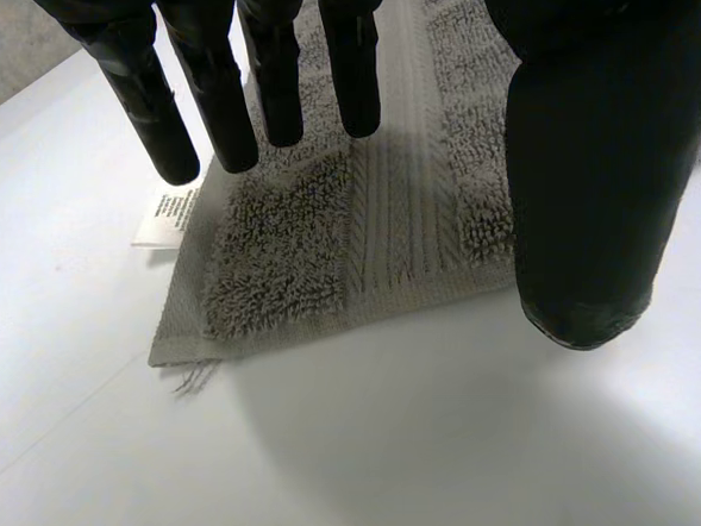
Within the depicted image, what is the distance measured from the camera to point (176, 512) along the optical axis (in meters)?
0.131

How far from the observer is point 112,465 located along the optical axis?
0.150 m

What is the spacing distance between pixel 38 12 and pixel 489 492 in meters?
0.656

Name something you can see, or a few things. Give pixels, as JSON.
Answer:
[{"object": "towel", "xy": [332, 231]}, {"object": "white label", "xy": [167, 217]}]

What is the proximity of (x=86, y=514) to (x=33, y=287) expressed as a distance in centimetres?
13.9

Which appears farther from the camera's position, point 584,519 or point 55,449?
point 55,449

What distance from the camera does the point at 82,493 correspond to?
0.148m

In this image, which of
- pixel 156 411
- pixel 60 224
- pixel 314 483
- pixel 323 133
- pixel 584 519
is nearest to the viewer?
pixel 584 519

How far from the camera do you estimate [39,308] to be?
22.2 cm

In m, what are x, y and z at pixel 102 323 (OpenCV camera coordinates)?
(-0.103, 0.025, 0.195)

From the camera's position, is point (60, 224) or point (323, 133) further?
point (60, 224)

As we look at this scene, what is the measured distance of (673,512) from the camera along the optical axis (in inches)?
3.58

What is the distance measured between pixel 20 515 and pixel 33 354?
0.072 meters

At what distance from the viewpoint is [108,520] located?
138 mm

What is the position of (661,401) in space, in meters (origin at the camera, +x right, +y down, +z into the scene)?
(0.069, 0.031, 0.103)

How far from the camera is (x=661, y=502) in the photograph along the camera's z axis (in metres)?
0.092

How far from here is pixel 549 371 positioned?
11.5 cm
